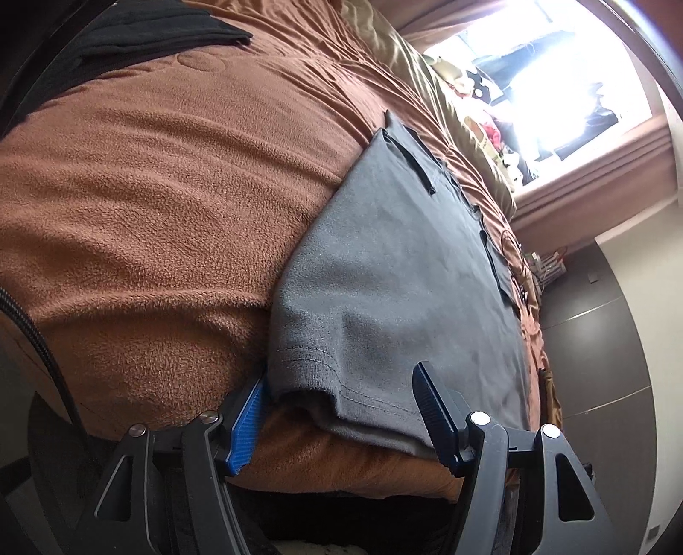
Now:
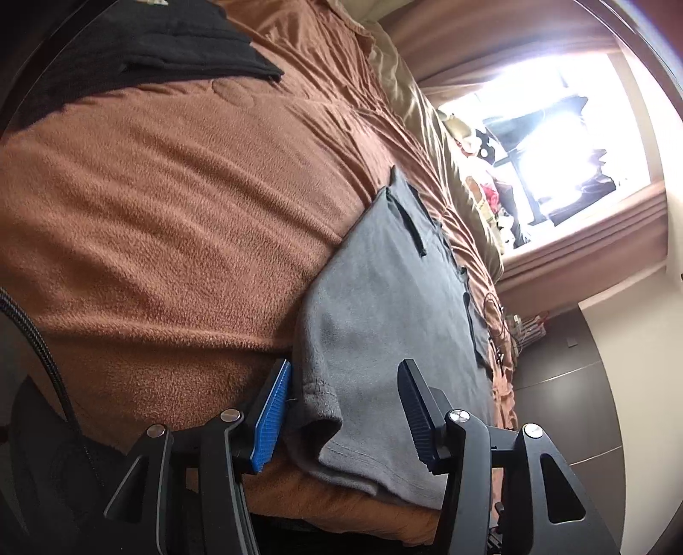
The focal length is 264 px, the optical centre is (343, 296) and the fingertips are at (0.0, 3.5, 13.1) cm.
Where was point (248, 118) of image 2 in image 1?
[220, 79]
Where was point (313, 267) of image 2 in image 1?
[314, 208]
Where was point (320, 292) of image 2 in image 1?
[322, 234]
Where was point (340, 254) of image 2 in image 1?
[342, 193]
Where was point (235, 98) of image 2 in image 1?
[204, 65]
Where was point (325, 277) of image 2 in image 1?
[326, 218]
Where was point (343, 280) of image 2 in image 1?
[349, 218]
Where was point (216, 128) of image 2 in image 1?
[187, 93]
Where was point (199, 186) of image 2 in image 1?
[174, 146]
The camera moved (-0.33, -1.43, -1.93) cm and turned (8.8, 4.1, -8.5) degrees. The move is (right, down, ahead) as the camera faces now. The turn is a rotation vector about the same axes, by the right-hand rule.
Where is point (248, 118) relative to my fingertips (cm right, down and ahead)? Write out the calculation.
Match in image 1: (220, 79)
Lens distortion: too large to triangulate
Estimated depth ≈ 19.9 cm
Right of the camera ≈ -9.2 cm
Down from the camera ≈ -17.2 cm
Offset = (right, down, depth) − fingertips = (-9.2, -17.2, 19.9) − (0.0, 3.5, 13.1) = (-9.2, -20.7, 6.8) cm
Is that point where the fingertips would close? no
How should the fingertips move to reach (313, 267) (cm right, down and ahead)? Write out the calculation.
Match in image 1: (314, 208)
Lens distortion: too large to triangulate
Estimated depth ≈ 19.8 cm
Right of the camera = (x − centre x) × depth / focal length = (313 − 343) × 19.8 / 264 = -2.2 cm
Down from the camera = (y − centre y) × depth / focal length = (267 − 296) × 19.8 / 264 = -2.2 cm
Offset = (right, down, depth) − fingertips = (-2.2, -2.2, 19.8) − (0.0, 3.5, 13.1) = (-2.2, -5.7, 6.7) cm
Is that point where the fingertips would close? no
